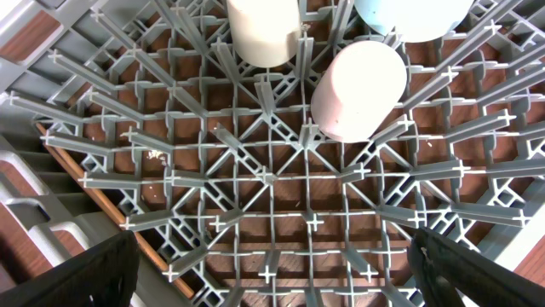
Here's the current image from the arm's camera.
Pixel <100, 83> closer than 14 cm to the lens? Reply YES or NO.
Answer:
NO
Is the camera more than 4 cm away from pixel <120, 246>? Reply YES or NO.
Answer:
YES
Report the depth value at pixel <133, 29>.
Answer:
roughly 33.2 cm
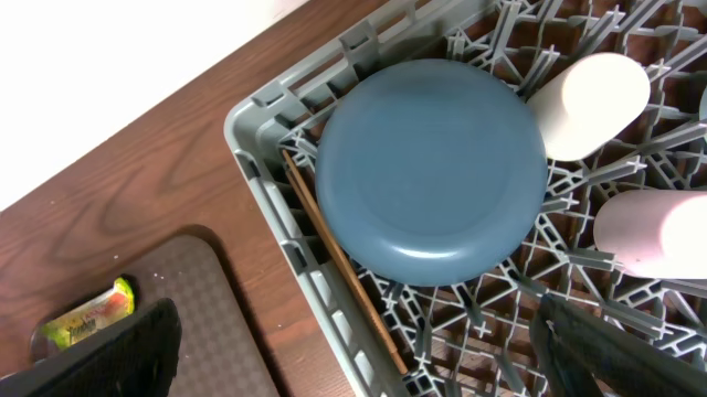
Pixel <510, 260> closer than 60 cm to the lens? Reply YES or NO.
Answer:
YES
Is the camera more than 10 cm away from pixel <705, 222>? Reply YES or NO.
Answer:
YES
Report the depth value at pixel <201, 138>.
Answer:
roughly 44.9 cm
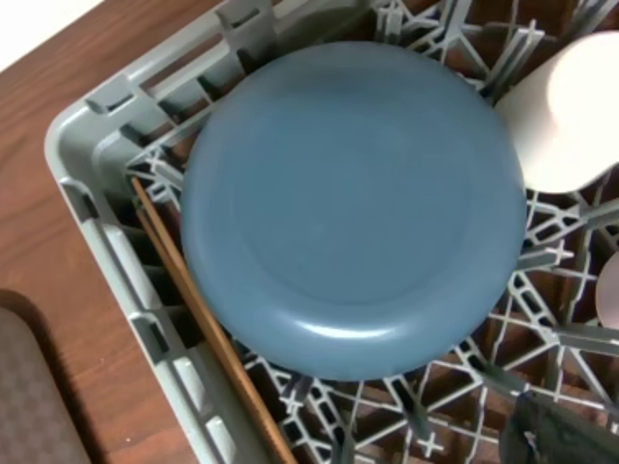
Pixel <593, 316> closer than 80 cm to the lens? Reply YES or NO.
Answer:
YES
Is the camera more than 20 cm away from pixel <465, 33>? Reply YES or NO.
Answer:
YES
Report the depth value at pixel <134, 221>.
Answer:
roughly 38.0 cm
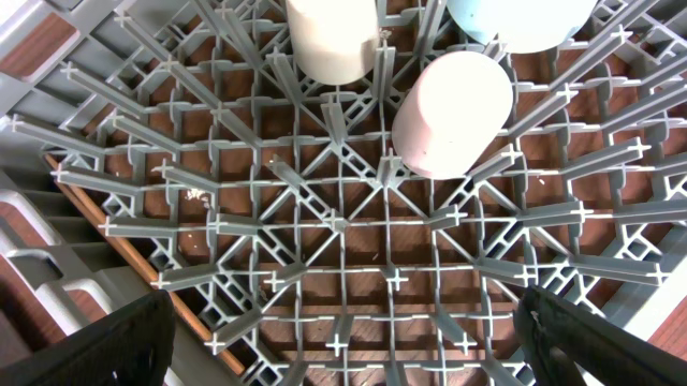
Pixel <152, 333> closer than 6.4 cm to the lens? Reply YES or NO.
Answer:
NO
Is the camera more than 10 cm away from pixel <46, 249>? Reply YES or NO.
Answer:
YES
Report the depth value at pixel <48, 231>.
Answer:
roughly 26.0 cm
